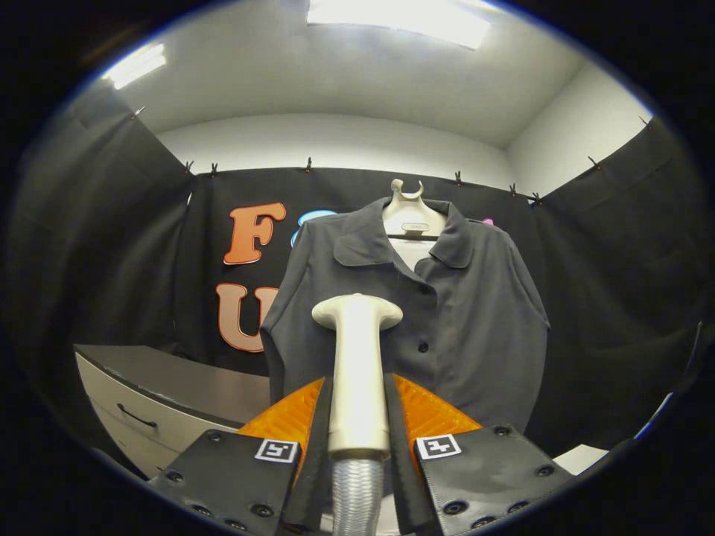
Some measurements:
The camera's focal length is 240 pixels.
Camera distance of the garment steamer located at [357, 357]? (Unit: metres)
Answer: 0.142
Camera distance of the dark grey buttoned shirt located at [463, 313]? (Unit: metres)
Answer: 0.334
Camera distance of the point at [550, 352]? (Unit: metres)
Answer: 0.913
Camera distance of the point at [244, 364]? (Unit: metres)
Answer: 0.894
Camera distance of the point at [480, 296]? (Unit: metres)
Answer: 0.346
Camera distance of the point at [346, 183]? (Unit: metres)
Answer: 1.232
